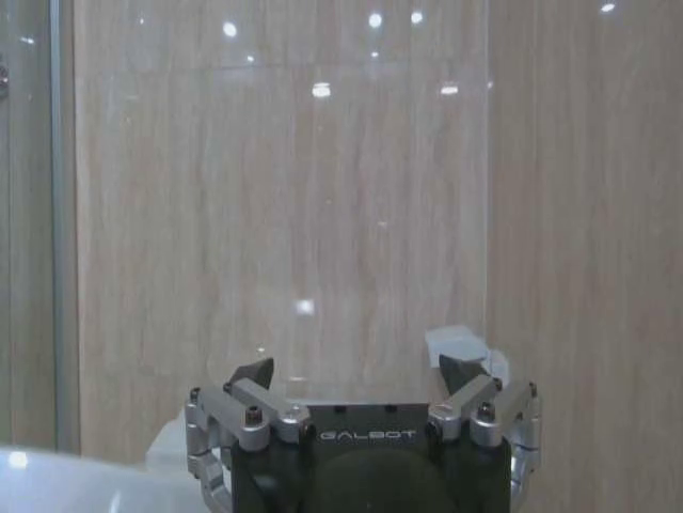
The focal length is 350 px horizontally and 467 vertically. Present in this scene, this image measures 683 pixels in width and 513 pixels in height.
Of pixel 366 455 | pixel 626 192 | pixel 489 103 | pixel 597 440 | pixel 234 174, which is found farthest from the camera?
pixel 234 174

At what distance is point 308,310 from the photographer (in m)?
0.854

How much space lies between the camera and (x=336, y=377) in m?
0.846

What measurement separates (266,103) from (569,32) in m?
0.635

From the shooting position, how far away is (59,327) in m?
0.901

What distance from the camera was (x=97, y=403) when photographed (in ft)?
2.995

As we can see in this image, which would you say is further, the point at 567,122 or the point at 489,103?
the point at 489,103

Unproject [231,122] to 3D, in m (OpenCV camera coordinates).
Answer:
(-0.284, -0.259, 0.868)

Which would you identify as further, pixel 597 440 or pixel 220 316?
pixel 220 316

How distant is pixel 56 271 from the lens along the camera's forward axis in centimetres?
88.8

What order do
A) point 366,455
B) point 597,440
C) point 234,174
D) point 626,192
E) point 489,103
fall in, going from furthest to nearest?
point 234,174 → point 489,103 → point 597,440 → point 626,192 → point 366,455

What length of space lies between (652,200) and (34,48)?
127.6 centimetres

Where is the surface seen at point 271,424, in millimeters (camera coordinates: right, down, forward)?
(-28, 48, 134)

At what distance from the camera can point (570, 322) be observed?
17.70 inches

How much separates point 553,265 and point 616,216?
0.138 metres

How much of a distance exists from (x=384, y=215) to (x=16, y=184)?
87.2 cm

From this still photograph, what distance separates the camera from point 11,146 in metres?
0.807

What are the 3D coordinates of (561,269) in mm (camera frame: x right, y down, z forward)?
(300, 10, 473)

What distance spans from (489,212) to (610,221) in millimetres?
412

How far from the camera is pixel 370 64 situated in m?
0.824

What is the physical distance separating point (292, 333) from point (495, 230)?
50.3cm

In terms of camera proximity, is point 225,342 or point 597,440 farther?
point 225,342

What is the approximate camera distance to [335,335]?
33.36 inches
